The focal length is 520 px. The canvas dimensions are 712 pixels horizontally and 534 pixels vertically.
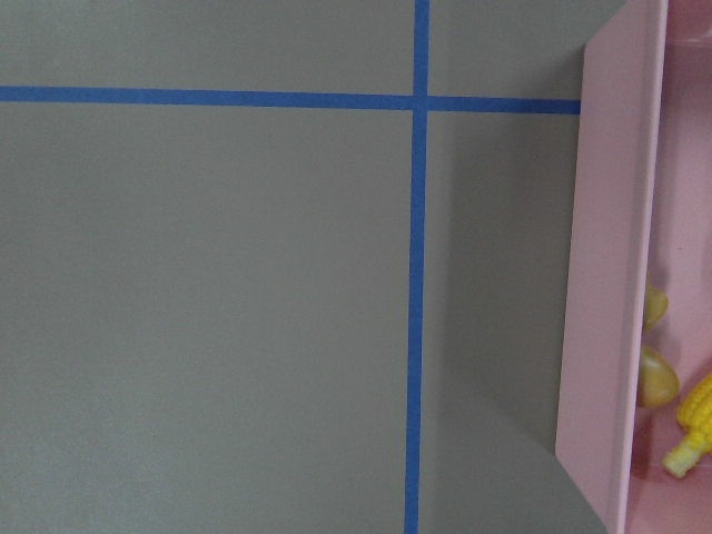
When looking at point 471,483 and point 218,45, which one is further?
point 471,483

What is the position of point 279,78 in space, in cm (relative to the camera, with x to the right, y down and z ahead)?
(-5.3, -13.2, 35.8)

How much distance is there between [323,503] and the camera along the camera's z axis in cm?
38.4

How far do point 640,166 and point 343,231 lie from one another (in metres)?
0.188

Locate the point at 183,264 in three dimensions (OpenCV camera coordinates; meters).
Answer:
(-0.123, -0.004, 0.366)

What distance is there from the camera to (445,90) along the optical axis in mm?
362

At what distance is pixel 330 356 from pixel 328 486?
0.323 ft

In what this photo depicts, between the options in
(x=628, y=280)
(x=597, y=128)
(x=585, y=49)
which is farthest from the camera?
(x=585, y=49)

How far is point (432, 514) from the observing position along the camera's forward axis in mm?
387

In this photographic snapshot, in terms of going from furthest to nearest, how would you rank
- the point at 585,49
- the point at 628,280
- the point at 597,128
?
the point at 585,49
the point at 597,128
the point at 628,280

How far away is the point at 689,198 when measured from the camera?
36.9cm

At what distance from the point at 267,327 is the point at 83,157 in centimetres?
17.4

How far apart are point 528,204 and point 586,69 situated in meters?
0.099

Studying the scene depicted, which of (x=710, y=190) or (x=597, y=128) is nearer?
(x=597, y=128)

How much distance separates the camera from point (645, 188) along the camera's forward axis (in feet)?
0.882

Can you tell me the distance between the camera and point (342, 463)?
38.2cm

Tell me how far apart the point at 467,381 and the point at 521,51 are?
23.8 cm

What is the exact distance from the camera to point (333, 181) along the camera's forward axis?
1.197 feet

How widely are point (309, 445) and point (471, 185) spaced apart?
0.223 meters

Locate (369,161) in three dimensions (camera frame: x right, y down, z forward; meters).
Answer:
(0.010, -0.076, 0.364)

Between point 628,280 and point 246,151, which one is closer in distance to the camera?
point 628,280

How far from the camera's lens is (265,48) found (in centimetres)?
35.6

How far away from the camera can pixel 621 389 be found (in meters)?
0.282
